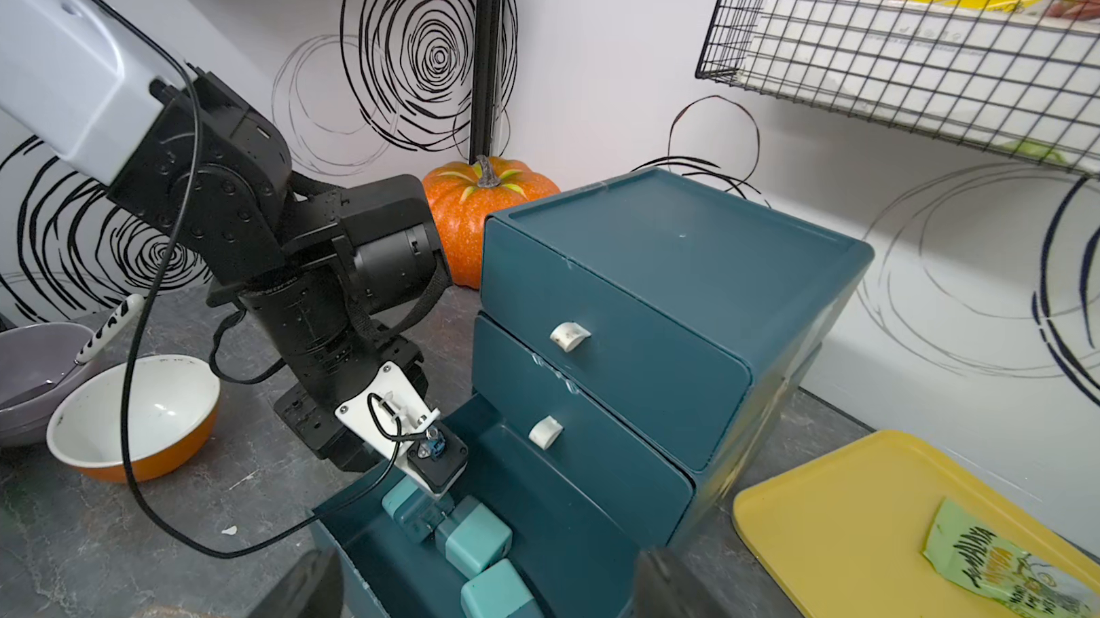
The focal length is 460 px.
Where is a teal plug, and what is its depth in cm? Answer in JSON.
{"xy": [471, 536], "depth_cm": 33.6}
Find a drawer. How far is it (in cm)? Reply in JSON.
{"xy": [598, 454], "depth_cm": 29.3}
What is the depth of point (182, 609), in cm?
31.1
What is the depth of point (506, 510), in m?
0.383
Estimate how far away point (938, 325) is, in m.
0.468
